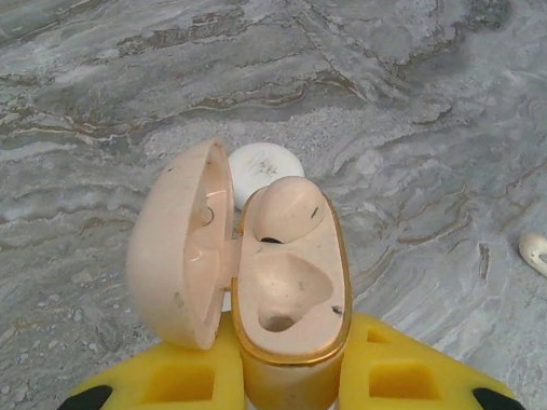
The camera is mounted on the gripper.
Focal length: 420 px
Q: Need to know the nearer one: the surface at <159, 373> or the surface at <122, 56>.
A: The nearer one is the surface at <159, 373>.
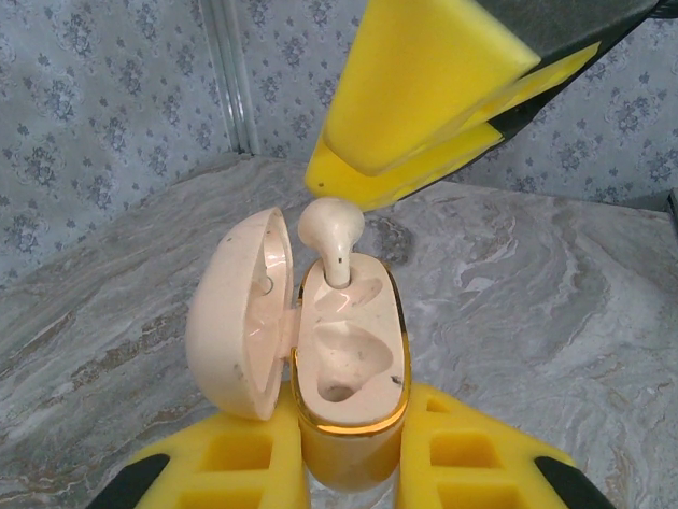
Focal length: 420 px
Q: Need to know the nearer one: the surface at <173, 420> or the surface at <396, 177>.
A: The nearer one is the surface at <396, 177>.
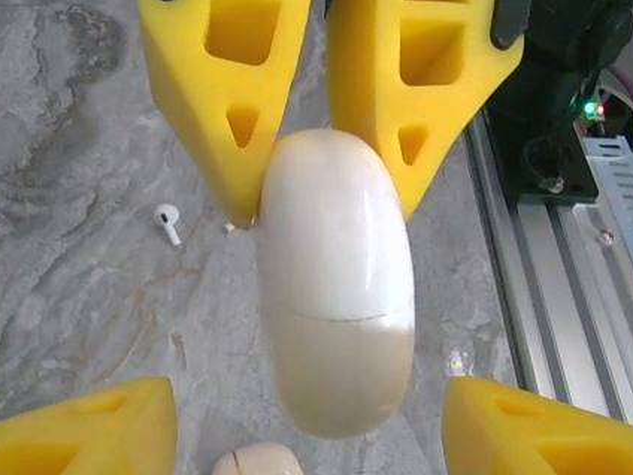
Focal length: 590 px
Q: Need to know the nearer one: the surface at <630, 187> or the surface at <481, 8>.
A: The nearer one is the surface at <481, 8>.
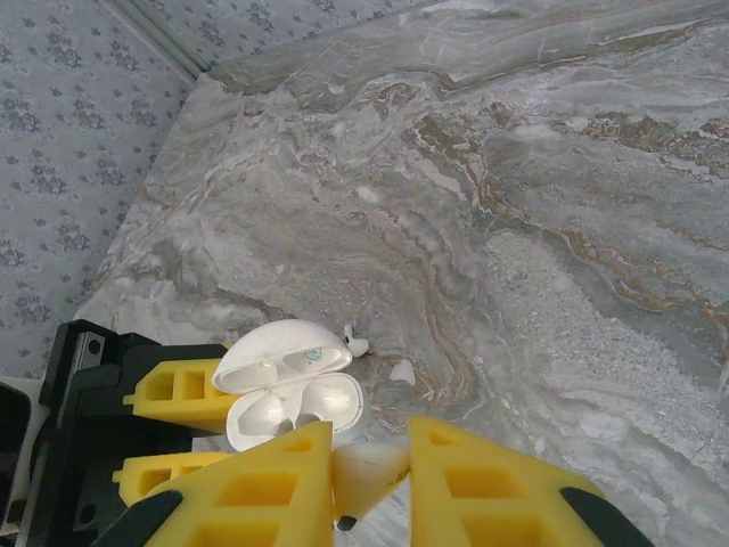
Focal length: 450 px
Q: Need to know the nearer one: the surface at <19, 350> or the surface at <343, 278>.
A: The nearer one is the surface at <343, 278>.
